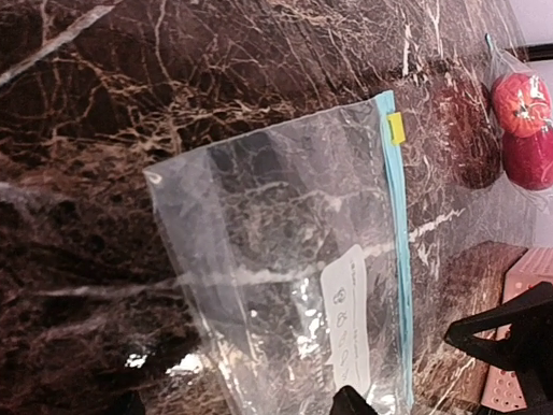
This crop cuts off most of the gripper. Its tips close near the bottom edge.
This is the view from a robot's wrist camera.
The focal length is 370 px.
1. Robot self-check: advance 10 centimetres in gripper direction; still short of the big red fruit at pixel <533, 162>? Yes or no?
yes
2. How far does the teal zipper strip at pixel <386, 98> sit from the gripper fingertips in cm? No need to be exact.
15
3. Exercise: find the lateral displacement from the fingertips to the big red fruit at pixel <533, 162>. Report lengths in cm. No need to be exact. Count right as positive.
30
4. Homework: in the wrist camera image, how far above or below the gripper axis is the big red fruit at pixel <533, 162> in cm? No need to be exact. Positive means down.
-2
